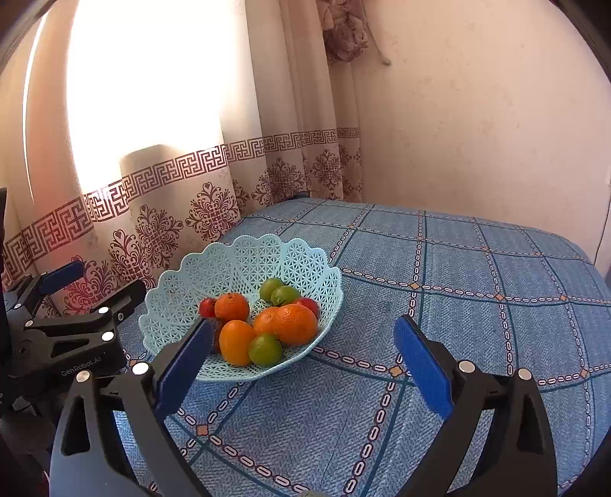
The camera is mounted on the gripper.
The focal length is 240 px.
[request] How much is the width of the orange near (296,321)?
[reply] approx. 3.4 centimeters
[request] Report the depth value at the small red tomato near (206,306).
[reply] approx. 25.0 centimeters
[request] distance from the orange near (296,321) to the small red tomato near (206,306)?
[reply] approx. 12.4 centimeters
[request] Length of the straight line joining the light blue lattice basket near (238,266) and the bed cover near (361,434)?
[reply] approx. 25.1 centimeters
